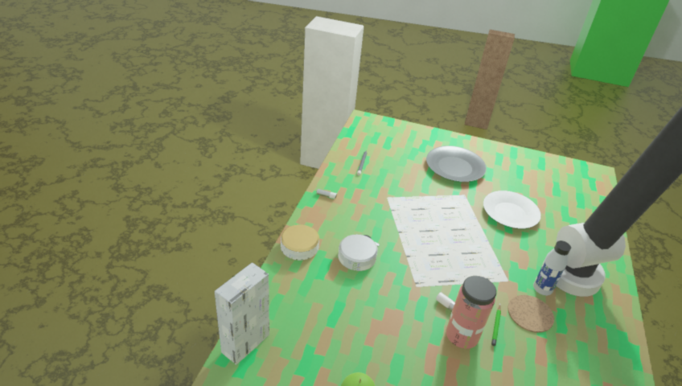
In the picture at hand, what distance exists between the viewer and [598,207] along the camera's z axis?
40.85 inches

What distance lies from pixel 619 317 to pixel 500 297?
248 mm

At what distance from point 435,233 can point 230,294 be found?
0.577 metres

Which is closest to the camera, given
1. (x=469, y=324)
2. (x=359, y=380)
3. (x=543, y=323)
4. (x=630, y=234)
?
(x=359, y=380)

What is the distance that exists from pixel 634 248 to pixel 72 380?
94.83 inches

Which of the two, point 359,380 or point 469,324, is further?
point 469,324

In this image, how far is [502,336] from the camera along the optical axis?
1.035m

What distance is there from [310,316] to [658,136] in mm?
705

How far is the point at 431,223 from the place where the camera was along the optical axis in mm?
1278

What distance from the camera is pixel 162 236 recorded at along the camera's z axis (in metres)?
2.281

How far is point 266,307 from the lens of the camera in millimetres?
935

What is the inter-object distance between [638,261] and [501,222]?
1.499 meters

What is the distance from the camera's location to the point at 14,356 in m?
1.784

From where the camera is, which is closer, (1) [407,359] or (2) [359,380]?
(2) [359,380]

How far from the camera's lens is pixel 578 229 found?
1.075m

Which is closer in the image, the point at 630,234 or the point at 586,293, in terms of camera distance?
the point at 586,293

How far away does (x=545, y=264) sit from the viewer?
1.092 meters

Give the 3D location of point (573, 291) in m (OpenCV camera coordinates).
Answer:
(0.500, 0.212, 1.124)

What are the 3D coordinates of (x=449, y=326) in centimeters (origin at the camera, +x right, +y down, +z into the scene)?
(20.8, 25.7, 100.5)

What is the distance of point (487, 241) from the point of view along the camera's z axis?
1.245m

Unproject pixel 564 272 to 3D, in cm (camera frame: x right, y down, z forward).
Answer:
(48.7, 17.2, 113.7)

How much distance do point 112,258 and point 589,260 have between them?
5.960ft

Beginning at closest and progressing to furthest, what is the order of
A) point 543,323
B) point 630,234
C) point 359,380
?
point 359,380 < point 543,323 < point 630,234
